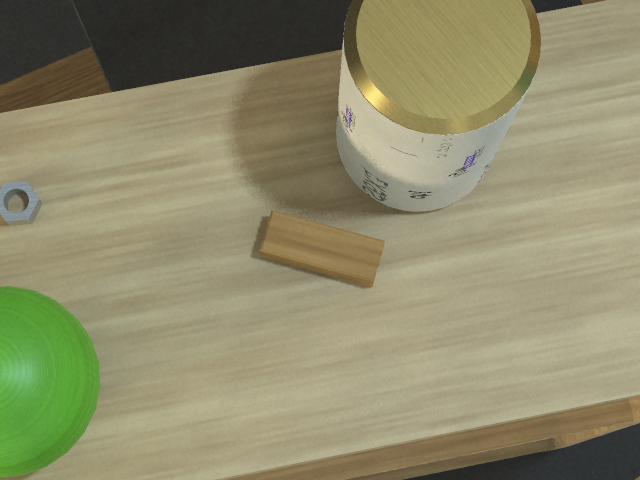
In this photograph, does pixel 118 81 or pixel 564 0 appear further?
pixel 564 0

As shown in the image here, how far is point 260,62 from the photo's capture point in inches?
42.94

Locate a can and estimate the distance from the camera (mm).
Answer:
(431, 94), 459 mm

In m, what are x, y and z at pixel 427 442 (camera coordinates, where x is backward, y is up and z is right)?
(-0.867, -0.125, 0.067)

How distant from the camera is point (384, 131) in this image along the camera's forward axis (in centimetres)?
47.8

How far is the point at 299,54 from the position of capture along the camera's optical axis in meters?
1.13

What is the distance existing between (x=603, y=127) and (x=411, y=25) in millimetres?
151

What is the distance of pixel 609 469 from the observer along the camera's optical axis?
119.0 centimetres

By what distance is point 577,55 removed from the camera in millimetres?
590

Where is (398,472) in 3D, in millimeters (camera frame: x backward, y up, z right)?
(-1172, -195, 66)

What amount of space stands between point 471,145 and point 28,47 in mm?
1680

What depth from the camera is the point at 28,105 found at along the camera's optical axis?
125.2cm

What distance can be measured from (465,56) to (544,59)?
13.8 cm

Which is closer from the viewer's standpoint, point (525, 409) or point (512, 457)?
point (525, 409)

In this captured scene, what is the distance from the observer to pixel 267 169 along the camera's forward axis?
57.9 cm

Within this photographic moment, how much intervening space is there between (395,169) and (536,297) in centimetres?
9.5

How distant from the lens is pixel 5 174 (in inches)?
22.73

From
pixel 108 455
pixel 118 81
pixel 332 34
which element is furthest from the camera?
pixel 332 34
